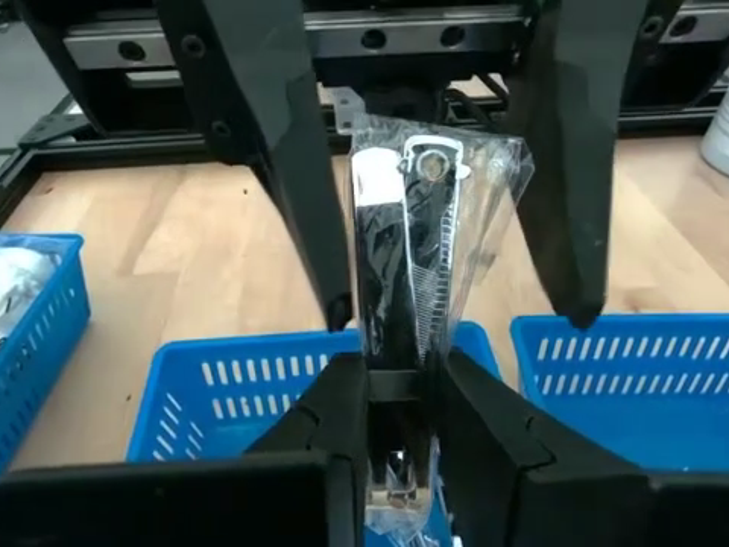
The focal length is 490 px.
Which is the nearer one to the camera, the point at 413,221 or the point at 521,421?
the point at 521,421

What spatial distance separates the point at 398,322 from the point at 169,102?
102mm

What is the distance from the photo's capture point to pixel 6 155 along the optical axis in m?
2.231

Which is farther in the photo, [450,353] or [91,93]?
[91,93]

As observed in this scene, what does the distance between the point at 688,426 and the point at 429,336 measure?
226 millimetres

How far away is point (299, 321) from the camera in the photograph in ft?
1.019

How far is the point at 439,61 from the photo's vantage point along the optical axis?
134 millimetres

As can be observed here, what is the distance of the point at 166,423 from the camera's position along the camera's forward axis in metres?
0.211

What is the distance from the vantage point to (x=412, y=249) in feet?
0.307

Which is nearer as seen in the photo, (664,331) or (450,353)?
(450,353)

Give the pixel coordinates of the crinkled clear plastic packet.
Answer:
(422, 228)

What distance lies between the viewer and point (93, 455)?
0.245 m

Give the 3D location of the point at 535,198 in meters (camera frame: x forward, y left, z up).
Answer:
(0.106, -0.037, 0.016)

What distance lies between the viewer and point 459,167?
9.2cm

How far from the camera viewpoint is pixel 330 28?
12.3 centimetres

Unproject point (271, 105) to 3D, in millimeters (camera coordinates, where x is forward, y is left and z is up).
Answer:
(93, 18, 32)

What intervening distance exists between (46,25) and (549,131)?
0.121 metres

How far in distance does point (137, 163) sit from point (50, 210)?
0.086 m
